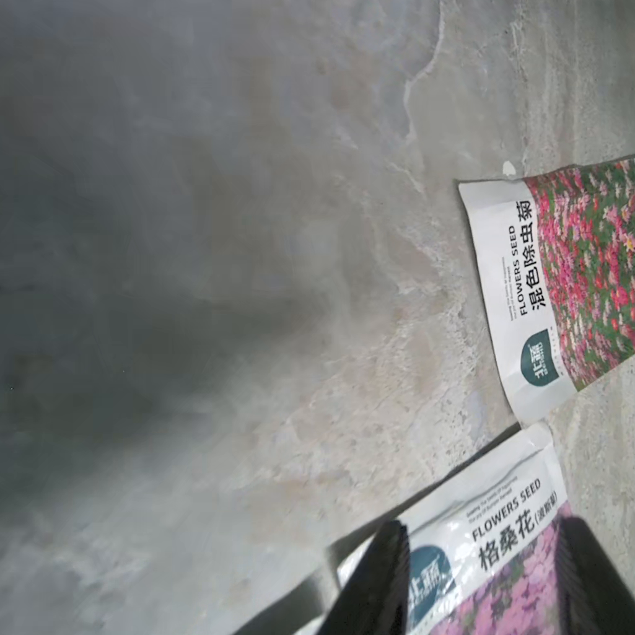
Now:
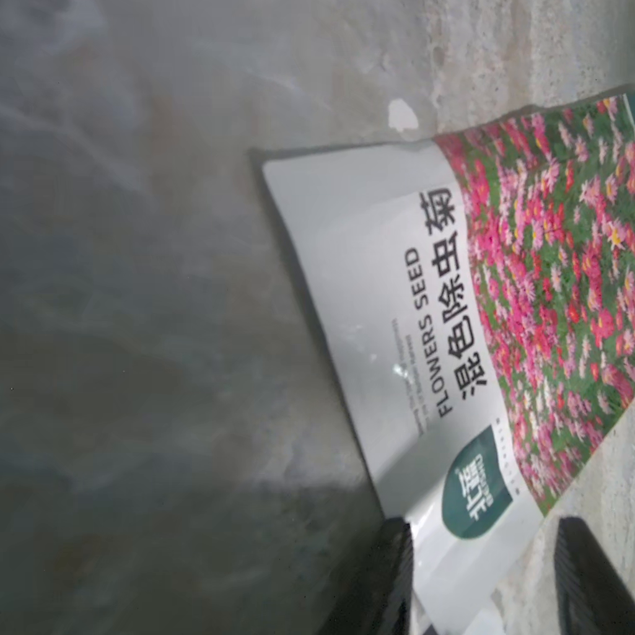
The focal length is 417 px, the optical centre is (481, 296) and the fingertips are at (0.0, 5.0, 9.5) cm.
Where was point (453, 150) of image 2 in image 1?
[531, 184]
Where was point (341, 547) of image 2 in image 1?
[476, 358]
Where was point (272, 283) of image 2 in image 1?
[458, 233]
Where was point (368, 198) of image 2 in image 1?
[494, 201]
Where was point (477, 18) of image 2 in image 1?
[544, 122]
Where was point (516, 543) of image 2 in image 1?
[560, 397]
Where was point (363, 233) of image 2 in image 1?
[491, 215]
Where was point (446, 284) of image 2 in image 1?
[526, 247]
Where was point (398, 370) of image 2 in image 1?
[503, 283]
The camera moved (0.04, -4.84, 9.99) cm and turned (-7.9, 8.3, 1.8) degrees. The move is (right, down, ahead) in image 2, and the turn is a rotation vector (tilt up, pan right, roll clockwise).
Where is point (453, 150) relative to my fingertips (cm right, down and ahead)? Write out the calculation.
Match in image 1: (531, 184)
Lens distortion: small, but non-square pixels can throw off triangulation
Depth ≈ 10.6 cm
Right of the camera ≈ -0.7 cm
Down from the camera ≈ -3.5 cm
Offset = (right, down, depth) - fingertips = (-0.7, -3.5, 10.6) - (0.0, 5.0, 9.5) = (-0.7, -8.5, 1.1) cm
Between the fingers? no
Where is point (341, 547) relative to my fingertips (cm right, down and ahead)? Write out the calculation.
Match in image 1: (476, 358)
Lens distortion: small
Without the rotation = (476, 358) rotated by (7.9, -8.3, -1.8) degrees = (416, 301)
Parallax in y = 301 - 547 = -246 px
Pixels from centre = 301 - 296 = 5 px
Depth = (focal length * move down - pixels from centre * move ahead) / parallax = (417 * (-4.84) - 5 * 9.99) / (-246) = (-2018.28 - 49.95) / (-246) = -2068.23 / (-246) = 8.4 cm
Right of the camera ≈ -2.8 cm
Down from the camera ≈ 4.7 cm
Offset = (right, down, depth) - fingertips = (-2.8, 4.7, 8.4) - (0.0, 5.0, 9.5) = (-2.8, -0.3, -1.1) cm
Between the fingers? maybe
